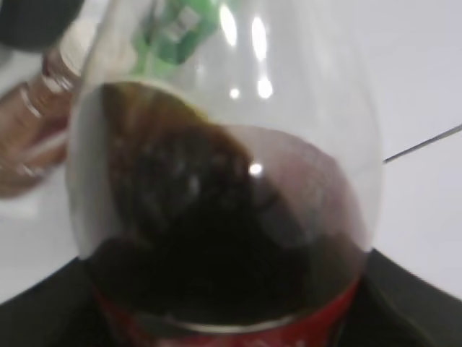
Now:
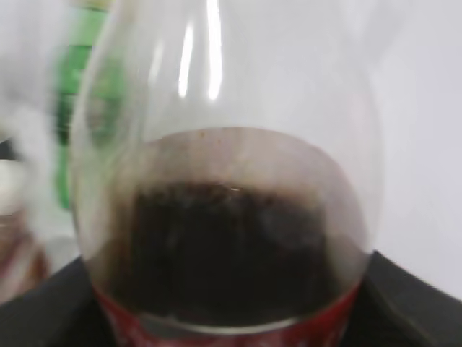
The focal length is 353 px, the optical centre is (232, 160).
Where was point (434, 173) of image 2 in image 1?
out of view
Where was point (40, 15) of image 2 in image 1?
out of view
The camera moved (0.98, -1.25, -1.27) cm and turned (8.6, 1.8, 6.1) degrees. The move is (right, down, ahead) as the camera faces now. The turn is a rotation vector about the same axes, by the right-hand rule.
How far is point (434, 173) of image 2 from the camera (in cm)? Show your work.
Same point in image 1: out of view, so can't triangulate
Depth ~ 30.6 cm
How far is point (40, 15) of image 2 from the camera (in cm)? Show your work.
Same point in image 1: out of view, so can't triangulate
Depth ~ 43.9 cm
